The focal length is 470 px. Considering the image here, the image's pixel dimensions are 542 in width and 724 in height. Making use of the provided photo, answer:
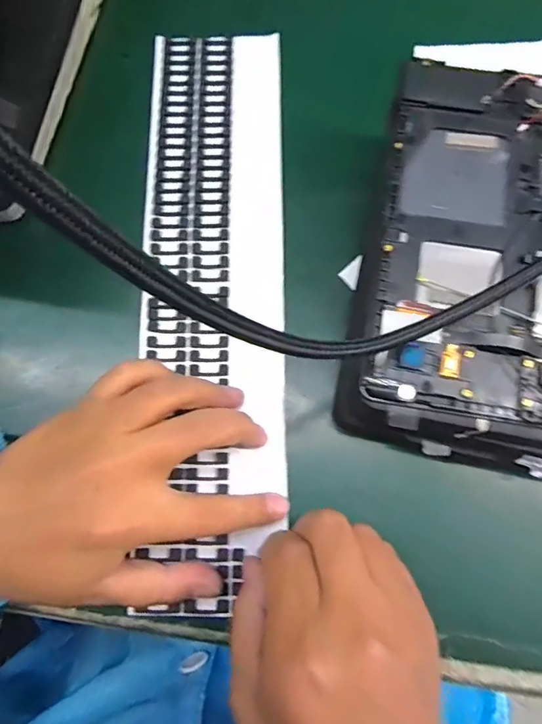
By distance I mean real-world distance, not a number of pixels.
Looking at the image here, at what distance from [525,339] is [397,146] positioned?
94mm

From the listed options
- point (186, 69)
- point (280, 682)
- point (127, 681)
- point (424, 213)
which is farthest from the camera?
point (127, 681)

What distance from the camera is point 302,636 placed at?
14.5cm

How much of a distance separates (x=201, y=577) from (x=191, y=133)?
0.225 m

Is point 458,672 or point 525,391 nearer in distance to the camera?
point 525,391

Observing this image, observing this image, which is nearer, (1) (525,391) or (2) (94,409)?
(1) (525,391)

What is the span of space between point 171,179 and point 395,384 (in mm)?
165

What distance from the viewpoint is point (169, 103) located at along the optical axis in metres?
0.263

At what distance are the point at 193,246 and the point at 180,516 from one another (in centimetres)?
13.1

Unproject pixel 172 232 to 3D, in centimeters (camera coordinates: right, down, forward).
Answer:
(-5.1, -6.6, 24.2)

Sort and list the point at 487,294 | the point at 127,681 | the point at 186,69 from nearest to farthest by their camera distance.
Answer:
the point at 487,294
the point at 186,69
the point at 127,681

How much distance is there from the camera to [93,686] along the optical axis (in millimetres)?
298

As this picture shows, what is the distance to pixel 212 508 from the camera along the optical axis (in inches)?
7.64

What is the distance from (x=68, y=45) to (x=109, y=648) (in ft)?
1.248

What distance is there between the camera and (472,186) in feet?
0.626

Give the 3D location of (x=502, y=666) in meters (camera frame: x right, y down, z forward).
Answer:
(0.097, 0.127, 0.196)

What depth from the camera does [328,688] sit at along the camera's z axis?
137 millimetres

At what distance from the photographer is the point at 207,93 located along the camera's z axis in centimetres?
26.5

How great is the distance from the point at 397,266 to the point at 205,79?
17.3 cm

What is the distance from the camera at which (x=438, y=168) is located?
19.2 centimetres

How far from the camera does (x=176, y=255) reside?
0.787 ft

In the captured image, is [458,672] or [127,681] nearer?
[458,672]

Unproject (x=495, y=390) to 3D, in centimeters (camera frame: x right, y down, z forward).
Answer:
(8.1, 1.0, 16.9)
